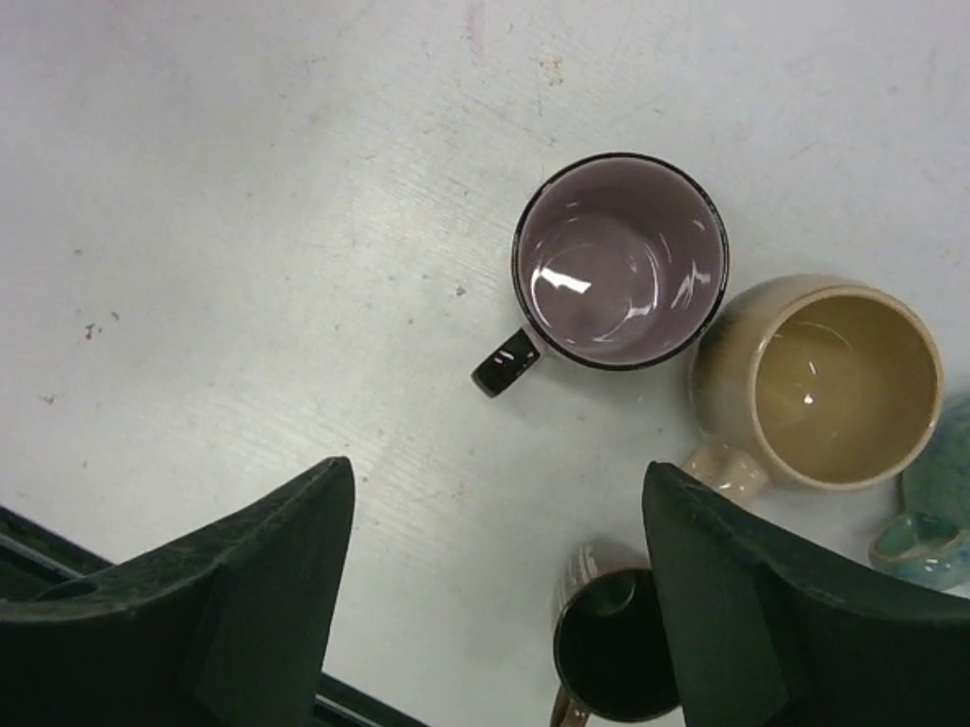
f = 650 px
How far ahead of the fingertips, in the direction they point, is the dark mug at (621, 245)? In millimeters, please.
That'd be 196 millimeters.
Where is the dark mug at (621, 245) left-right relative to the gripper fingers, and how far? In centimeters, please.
6.1 centimeters to the right or so.
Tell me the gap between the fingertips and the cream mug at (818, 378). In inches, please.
Close to 10.1 inches.
